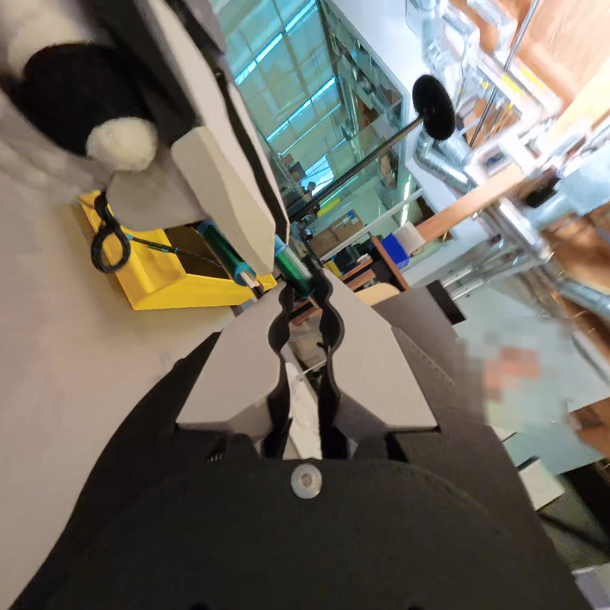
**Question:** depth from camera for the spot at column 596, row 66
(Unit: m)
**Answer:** Approximately 2.115 m

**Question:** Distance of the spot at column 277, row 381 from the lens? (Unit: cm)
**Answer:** Approximately 7.5 cm

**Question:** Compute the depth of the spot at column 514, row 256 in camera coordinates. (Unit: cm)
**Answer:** Approximately 302.6 cm

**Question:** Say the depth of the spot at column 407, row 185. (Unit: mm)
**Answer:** Approximately 4283 mm

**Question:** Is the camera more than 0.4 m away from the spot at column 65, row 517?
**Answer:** No

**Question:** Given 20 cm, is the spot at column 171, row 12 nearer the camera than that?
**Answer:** Yes

